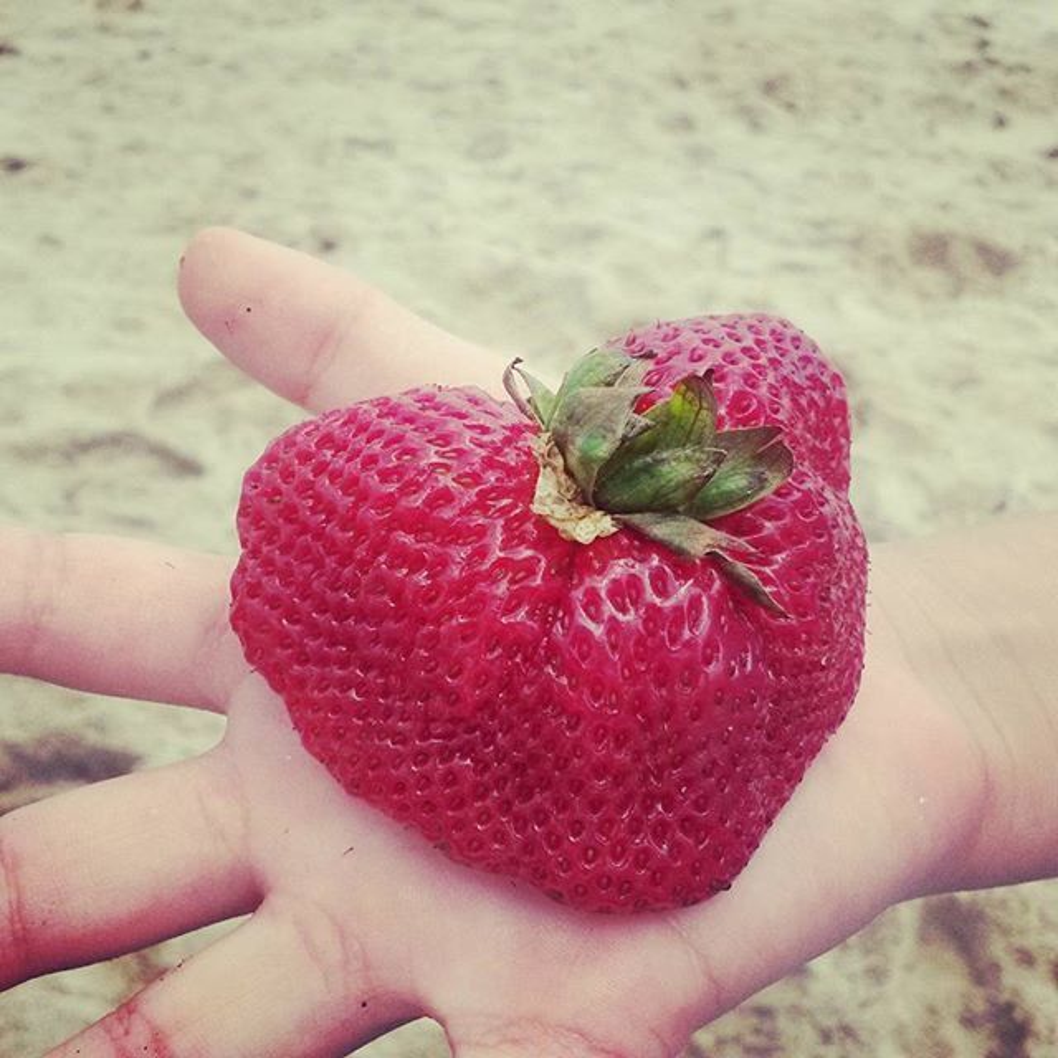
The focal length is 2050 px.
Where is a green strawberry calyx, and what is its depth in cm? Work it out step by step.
Pixel: (647, 462)
Opposite edges: (505, 386), (779, 607)
Span in pixels = √((779 - 505)² + (607 - 386)²) = 352 px
True span ≈ 3.6 cm
Depth = focal length · true span / span in pixels = 2050 · 3.6 / 352 = 21.0 cm
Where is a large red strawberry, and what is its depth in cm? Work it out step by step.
Pixel: (574, 604)
Opposite edges: (252, 663), (862, 554)
Span in pixels = √((862 - 252)² + (663 - 554)²) = 620 px
True span ≈ 6.5 cm
Depth = focal length · true span / span in pixels = 2050 · 6.5 / 620 = 21.5 cm
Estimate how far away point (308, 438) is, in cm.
22.8
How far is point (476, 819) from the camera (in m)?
0.219
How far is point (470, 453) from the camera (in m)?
0.217
